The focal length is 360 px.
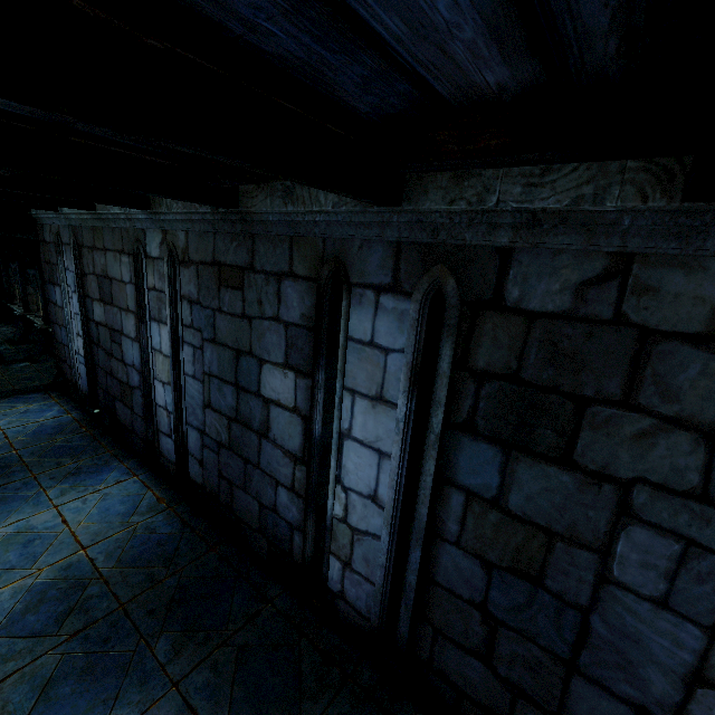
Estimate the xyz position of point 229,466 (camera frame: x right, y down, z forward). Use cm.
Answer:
(-167, 142, 467)

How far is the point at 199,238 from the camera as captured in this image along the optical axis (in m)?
4.25

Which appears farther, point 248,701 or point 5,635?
point 5,635

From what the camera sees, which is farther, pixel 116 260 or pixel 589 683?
pixel 116 260

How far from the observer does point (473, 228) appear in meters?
2.29

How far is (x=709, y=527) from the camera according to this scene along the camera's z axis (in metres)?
1.84

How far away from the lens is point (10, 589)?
12.6 ft

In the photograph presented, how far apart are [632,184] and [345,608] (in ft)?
13.8

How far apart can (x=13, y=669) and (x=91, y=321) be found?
5.59 meters

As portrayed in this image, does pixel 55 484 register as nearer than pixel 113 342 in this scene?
Yes

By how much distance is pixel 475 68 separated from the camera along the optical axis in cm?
121

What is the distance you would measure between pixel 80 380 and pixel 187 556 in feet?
18.9

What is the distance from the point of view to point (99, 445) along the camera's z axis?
6.66 m

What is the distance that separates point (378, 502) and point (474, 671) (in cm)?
148

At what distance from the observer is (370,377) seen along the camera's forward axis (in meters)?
3.03

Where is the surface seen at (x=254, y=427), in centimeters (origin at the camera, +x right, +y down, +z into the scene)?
(-121, 82, 418)

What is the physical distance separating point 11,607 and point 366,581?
3.68m

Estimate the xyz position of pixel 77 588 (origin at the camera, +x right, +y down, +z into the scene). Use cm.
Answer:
(-308, 254, 393)

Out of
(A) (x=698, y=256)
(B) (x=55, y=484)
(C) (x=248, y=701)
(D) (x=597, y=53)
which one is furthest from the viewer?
(B) (x=55, y=484)

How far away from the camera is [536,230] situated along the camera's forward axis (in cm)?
208

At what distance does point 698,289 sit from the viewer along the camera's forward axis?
1.73 m

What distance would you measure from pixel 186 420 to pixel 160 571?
1.88 m

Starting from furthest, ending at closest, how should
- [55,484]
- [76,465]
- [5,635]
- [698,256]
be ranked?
1. [76,465]
2. [55,484]
3. [5,635]
4. [698,256]
